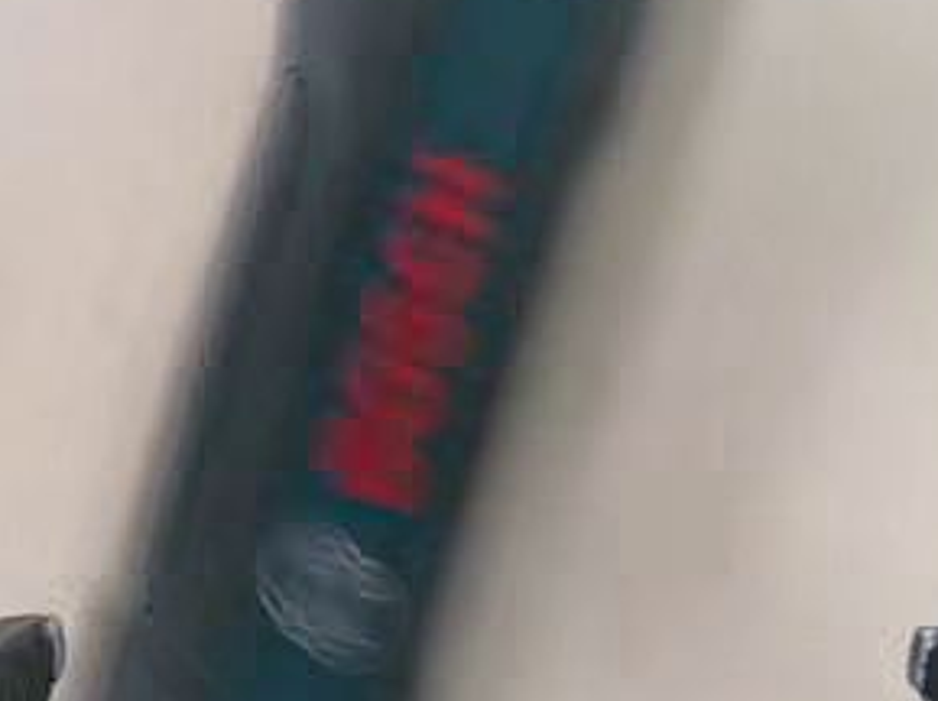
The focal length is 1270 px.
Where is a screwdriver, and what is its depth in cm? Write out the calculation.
Location: (397, 462)
Edge pixels: (178, 383), (468, 479)
Size in pixels = sqrt((468 - 178)^2 + (479 - 383)^2) = 305 px
Actual size: about 3.5 cm
Distance = focal length * actual size / size in pixels = 1270 * 3.5 / 305 = 14.6 cm
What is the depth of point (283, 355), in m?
0.14
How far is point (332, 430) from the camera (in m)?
0.14
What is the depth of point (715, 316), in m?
0.14
